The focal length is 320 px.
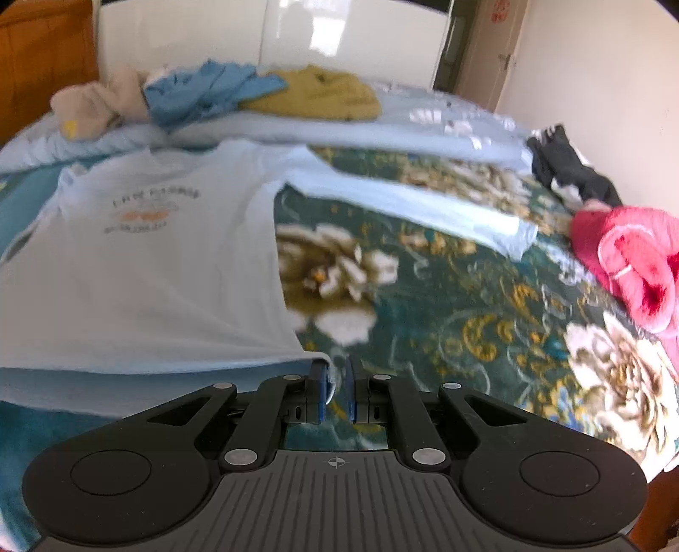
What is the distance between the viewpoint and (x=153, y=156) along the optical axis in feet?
1.371

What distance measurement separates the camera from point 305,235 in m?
0.346

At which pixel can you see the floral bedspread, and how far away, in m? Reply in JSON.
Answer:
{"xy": [467, 306], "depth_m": 0.299}

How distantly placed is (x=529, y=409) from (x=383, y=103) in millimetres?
788

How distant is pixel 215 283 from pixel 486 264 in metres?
0.305

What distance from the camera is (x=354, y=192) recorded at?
16.18 inches

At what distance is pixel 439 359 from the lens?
0.820 ft

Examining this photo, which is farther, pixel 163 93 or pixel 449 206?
pixel 163 93

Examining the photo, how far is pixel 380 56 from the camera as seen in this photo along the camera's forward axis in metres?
1.480

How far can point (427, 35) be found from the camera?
1380 millimetres

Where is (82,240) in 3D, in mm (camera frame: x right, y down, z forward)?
(-302, -60, 283)

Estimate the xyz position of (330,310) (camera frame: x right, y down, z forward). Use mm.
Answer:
(-5, 16, 272)

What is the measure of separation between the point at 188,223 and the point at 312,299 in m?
0.180

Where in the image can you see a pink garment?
(628, 259)

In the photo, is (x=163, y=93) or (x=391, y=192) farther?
(x=163, y=93)

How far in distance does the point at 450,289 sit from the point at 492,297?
0.171 feet

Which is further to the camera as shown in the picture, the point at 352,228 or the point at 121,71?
the point at 121,71

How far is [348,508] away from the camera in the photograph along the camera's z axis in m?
0.044

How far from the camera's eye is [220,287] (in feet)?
0.884
